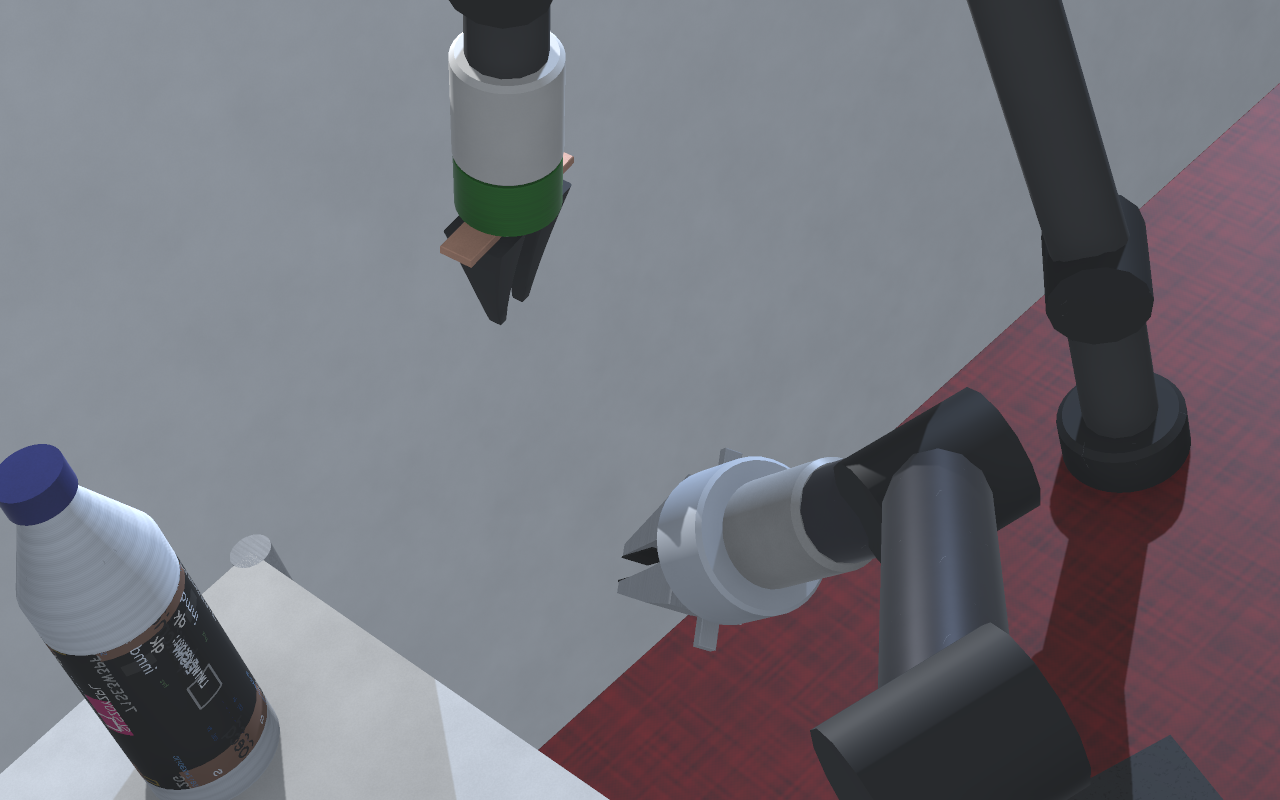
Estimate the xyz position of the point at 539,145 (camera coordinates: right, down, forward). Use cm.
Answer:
(-5.4, -13.6, 119.7)

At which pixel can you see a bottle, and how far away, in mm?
[134, 633], 872 mm

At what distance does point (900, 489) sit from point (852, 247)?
0.841 meters

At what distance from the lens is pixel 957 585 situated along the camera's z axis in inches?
31.89

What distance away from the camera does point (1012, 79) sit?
1150mm

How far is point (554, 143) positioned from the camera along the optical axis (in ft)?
3.960

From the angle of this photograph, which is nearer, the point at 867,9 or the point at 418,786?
the point at 418,786

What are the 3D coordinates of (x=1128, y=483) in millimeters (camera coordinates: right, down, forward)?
(291, 50, 1334)

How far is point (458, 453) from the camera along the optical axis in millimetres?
1560

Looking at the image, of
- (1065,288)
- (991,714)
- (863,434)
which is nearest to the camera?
(991,714)

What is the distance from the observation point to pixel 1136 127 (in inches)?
76.49

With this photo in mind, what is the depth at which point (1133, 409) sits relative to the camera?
1.315 m

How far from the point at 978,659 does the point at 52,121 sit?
72.5cm

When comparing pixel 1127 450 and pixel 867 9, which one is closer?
pixel 1127 450

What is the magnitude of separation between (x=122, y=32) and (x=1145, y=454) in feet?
2.092

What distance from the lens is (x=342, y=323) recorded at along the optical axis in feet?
4.730

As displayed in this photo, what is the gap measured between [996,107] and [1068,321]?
0.583 metres

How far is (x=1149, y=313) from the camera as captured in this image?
124.3cm
